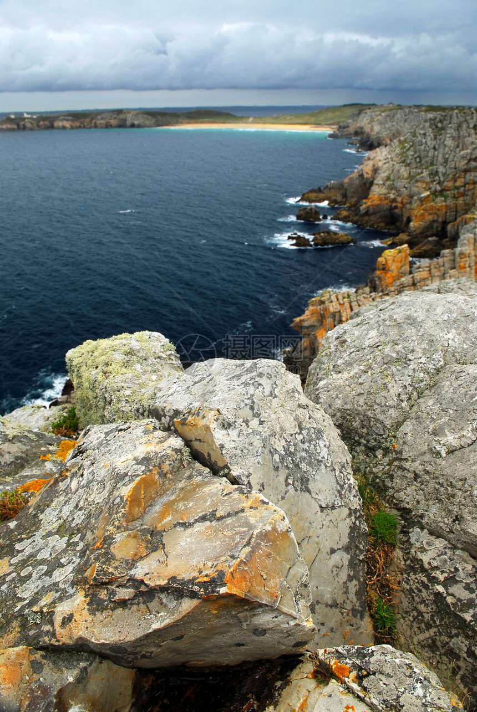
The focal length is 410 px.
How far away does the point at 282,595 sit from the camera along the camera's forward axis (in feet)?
18.6

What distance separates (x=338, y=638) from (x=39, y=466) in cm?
879

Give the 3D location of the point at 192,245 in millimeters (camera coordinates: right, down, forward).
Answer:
(-9000, -21450, 79250)

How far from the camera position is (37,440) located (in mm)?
12945

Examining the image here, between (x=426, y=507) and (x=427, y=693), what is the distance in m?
3.57

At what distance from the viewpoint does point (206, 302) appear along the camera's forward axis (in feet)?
189

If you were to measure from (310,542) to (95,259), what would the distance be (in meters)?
72.5

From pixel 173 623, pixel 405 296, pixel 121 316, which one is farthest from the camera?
pixel 121 316

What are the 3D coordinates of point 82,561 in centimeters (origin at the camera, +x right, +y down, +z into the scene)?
(-245, 322, 639)

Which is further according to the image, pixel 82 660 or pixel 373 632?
pixel 373 632

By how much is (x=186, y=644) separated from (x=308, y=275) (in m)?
66.3

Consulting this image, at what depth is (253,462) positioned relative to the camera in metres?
7.47

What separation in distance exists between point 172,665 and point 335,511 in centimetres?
383

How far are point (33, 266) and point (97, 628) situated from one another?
73062 mm

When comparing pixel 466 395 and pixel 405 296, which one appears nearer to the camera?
pixel 466 395

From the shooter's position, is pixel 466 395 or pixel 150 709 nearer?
pixel 150 709

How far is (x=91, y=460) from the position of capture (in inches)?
318

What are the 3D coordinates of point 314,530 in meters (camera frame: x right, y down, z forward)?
(1.44, 3.30, 7.71)

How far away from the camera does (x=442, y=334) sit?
10.5 metres

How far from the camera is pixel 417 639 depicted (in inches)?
302

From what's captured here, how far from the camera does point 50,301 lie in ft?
187

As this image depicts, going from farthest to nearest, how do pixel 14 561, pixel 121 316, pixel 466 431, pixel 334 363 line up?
pixel 121 316
pixel 334 363
pixel 466 431
pixel 14 561

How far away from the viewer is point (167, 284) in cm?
6294
